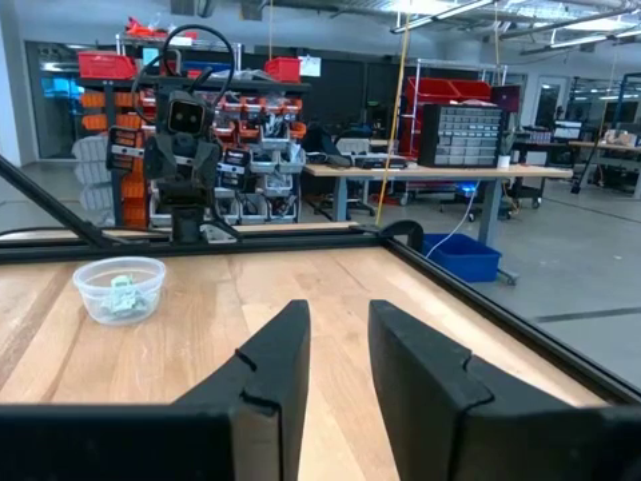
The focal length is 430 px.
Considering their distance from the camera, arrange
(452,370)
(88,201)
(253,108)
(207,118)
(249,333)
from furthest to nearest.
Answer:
1. (88,201)
2. (253,108)
3. (207,118)
4. (249,333)
5. (452,370)

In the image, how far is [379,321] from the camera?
9.3cm

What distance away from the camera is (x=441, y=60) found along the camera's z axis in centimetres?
542.2

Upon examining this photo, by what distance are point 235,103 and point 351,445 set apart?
6.960ft

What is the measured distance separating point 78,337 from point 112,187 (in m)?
2.539

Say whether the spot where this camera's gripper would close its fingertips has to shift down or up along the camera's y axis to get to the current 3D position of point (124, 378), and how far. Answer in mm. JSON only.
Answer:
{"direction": "down", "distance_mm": 110}

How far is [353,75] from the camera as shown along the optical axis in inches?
190.54

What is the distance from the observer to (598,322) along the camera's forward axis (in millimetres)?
2486

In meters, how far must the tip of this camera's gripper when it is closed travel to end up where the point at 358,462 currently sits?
0.254

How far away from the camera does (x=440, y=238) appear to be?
10.337 ft

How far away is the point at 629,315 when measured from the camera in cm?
258.5

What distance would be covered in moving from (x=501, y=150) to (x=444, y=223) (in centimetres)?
124.3

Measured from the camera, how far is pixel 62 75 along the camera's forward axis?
4.757 metres

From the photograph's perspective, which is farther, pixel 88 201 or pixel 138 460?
pixel 88 201

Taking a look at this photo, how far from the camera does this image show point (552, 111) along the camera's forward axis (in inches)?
219.05

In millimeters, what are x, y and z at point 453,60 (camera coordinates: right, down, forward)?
(1643, -2230, 5441)

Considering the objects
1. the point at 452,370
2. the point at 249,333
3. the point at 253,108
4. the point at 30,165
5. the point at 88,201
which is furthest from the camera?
the point at 30,165

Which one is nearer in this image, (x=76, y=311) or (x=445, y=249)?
(x=76, y=311)

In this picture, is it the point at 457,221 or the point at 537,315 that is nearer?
the point at 537,315

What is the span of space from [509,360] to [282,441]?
47.0 centimetres

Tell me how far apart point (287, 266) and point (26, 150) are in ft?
17.398

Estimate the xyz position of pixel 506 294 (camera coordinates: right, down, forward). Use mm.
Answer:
(1175, 343, 2789)

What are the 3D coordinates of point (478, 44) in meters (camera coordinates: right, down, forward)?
(1.949, -2.419, 5.428)

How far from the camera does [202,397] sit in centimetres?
5.9

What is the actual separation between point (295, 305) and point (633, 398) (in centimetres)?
42.2

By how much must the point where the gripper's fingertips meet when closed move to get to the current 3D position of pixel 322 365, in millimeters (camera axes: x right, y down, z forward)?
(-3, 108, 329)

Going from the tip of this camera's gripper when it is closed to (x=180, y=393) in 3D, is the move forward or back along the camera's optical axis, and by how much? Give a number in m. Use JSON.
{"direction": "forward", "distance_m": 0.269}
